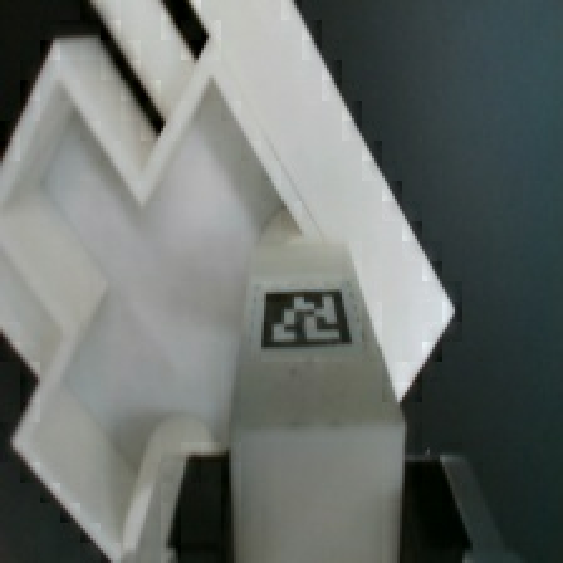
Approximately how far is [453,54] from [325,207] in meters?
0.064

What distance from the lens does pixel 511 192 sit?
6.21 inches

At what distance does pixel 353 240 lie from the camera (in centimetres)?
12.7

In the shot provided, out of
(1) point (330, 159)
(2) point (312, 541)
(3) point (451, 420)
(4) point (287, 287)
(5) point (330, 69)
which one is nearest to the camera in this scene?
(2) point (312, 541)

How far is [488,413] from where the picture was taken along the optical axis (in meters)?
0.175

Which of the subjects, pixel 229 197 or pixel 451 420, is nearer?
pixel 229 197

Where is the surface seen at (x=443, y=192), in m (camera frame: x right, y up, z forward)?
(0.062, 0.019, 0.157)

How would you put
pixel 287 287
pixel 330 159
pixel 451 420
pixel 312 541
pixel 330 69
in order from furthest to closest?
pixel 451 420
pixel 330 69
pixel 330 159
pixel 287 287
pixel 312 541

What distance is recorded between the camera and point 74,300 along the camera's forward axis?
0.135 m

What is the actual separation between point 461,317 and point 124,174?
0.133 meters

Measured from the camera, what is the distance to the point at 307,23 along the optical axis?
0.469 feet

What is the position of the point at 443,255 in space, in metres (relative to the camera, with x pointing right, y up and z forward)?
(0.064, 0.005, 0.161)

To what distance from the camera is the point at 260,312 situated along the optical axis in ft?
0.292

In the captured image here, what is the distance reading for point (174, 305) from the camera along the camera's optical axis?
0.158 m

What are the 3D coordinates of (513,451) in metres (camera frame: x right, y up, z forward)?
(0.103, -0.044, 0.180)

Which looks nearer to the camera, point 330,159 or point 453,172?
point 330,159

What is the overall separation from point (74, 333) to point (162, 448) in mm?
41

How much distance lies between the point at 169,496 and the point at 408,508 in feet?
0.145

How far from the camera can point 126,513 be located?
0.157 metres

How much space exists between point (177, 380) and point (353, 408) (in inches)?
4.34

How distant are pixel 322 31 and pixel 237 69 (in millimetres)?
42

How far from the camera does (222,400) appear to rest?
166mm

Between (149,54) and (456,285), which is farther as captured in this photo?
(456,285)
